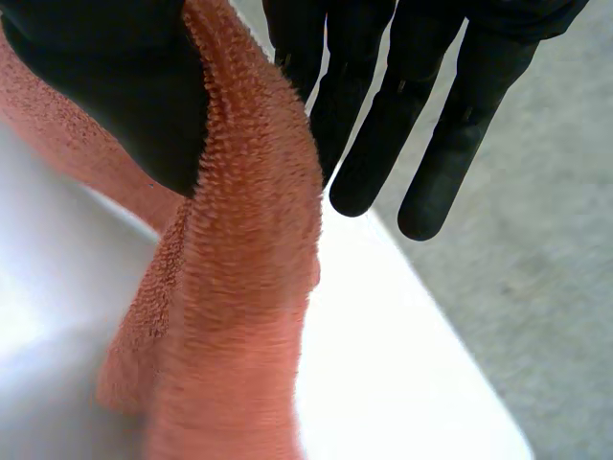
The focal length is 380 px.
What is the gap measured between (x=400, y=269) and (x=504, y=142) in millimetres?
245

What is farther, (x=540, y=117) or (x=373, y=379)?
(x=540, y=117)

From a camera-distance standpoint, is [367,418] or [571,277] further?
[571,277]

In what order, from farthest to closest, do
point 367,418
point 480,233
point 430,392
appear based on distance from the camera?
point 480,233 → point 430,392 → point 367,418

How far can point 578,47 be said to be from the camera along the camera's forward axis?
48.5 cm

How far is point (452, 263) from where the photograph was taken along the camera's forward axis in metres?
0.615

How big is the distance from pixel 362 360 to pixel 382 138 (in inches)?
13.07

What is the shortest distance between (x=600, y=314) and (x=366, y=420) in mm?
385

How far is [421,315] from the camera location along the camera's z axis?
575mm

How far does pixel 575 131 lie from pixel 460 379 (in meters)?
0.376

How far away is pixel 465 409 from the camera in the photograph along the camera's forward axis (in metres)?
0.505

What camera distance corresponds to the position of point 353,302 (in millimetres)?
462

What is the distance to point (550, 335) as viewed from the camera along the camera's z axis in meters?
0.551

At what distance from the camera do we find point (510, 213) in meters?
0.557

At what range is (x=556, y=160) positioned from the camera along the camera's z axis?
1.692ft

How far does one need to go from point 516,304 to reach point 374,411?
32.7 cm

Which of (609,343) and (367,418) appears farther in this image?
(609,343)

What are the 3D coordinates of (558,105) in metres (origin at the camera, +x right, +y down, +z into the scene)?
(0.346, -0.164, 0.506)

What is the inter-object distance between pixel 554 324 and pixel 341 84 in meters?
0.579

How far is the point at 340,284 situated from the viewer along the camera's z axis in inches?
18.25

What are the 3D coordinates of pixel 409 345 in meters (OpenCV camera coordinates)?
(0.140, 0.156, 0.497)

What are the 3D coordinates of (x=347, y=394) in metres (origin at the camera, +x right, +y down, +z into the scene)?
(0.043, 0.162, 0.363)

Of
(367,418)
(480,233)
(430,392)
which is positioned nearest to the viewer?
(367,418)
